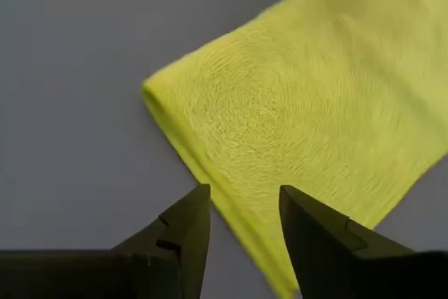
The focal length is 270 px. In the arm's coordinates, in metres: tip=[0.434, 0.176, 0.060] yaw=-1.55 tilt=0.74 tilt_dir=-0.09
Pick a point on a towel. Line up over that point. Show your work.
Towel: pixel (324, 100)
Spot straight below the gripper: (228, 214)
Gap right in the picture ≈ 0.069 m
Gap up in the picture ≈ 0.079 m
Picture right, in the arm's axes = (cos(yaw), sin(yaw)) = (cos(-1.55), sin(-1.55)) = (0.021, -1.000)
Picture up, in the arm's axes = (-sin(yaw), cos(yaw)) = (1.000, 0.021)
Move = gap right × picture right + gap up × picture up = 0.069 × (0.021, -1.000) + 0.079 × (1.000, 0.021) = (0.080, -0.067) m
Goal = tip + move = (0.434, 0.176) + (0.080, -0.067) = (0.514, 0.109) m
Distance to move = √(0.080² + (-0.067)²) = 0.104 m
Lined up before the move (within 0.02 m)? 0.104 ≥ 0.02, so no
